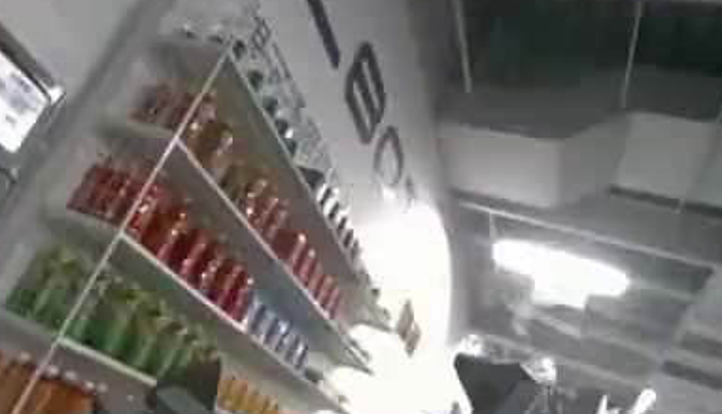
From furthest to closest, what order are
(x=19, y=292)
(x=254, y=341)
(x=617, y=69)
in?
(x=617, y=69), (x=254, y=341), (x=19, y=292)

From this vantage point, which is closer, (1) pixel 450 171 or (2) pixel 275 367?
(2) pixel 275 367

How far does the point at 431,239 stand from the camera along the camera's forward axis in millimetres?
6500

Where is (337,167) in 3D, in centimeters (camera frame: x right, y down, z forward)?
(-15.4, -24.1, 389.2)

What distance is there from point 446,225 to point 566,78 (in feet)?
6.946

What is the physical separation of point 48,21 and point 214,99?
55.1 centimetres

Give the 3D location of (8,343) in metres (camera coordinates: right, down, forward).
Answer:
(-0.983, 0.379, 1.659)

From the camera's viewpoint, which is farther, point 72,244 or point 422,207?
point 422,207

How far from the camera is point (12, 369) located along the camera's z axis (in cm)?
166.5

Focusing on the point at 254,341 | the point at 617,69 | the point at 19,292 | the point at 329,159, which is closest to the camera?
the point at 19,292

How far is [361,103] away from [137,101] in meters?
2.158

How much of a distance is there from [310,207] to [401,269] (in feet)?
9.976

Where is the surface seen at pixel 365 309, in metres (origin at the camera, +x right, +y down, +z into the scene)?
(0.024, 0.688, 4.214)

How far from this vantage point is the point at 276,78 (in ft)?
9.666

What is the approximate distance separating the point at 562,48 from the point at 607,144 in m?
0.906

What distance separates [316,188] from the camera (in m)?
2.901

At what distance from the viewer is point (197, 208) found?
2184 millimetres

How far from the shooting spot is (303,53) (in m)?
3.141

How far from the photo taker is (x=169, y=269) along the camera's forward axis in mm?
1954

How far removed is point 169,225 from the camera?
1.983 metres

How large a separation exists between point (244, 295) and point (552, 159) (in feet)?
12.022

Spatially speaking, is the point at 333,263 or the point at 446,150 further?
the point at 446,150

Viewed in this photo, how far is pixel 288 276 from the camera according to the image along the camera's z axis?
280.3 cm
